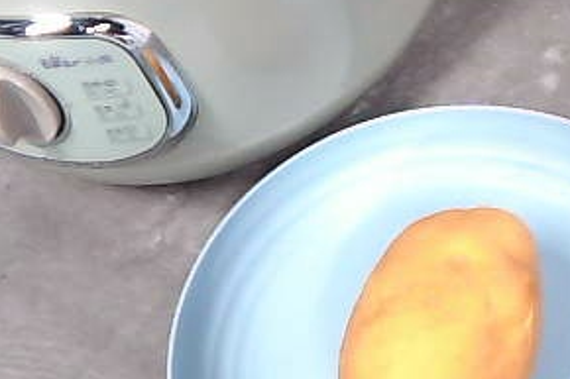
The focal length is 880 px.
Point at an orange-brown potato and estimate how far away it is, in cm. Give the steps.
Position in the image: (439, 344)
Edge pixels: (344, 343), (537, 343)
Apparent size = 537 − 344 = 193 px
Actual size ≈ 6.0 cm
Depth = focal length × actual size ÷ apparent size = 880 × 6.0 ÷ 193 = 27.4 cm
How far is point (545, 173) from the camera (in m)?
0.345
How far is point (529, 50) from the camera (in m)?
0.387
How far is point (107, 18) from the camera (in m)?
0.295
